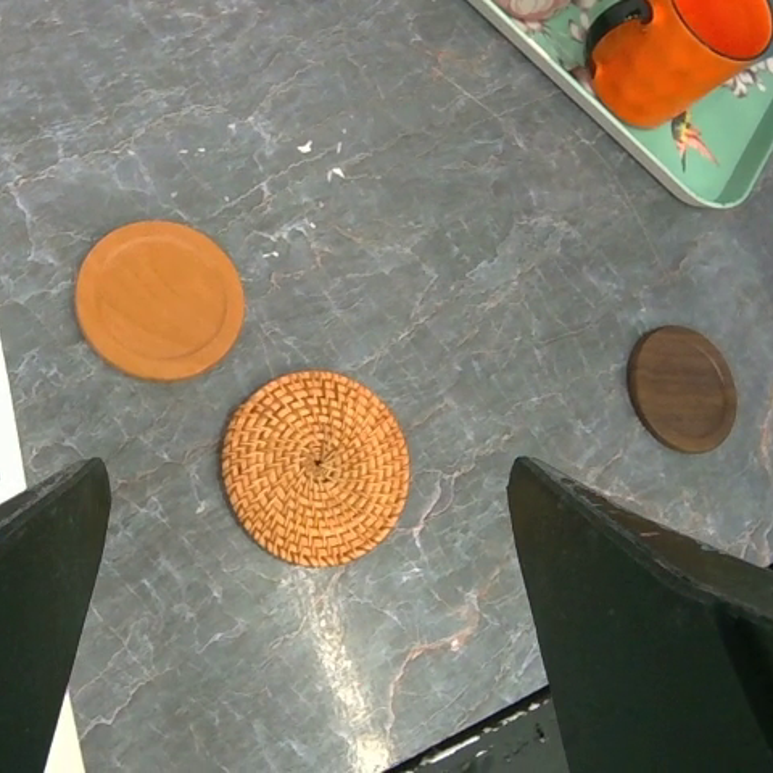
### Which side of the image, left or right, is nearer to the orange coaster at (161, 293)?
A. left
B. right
A. left

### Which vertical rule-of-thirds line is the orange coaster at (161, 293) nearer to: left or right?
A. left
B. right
A. left

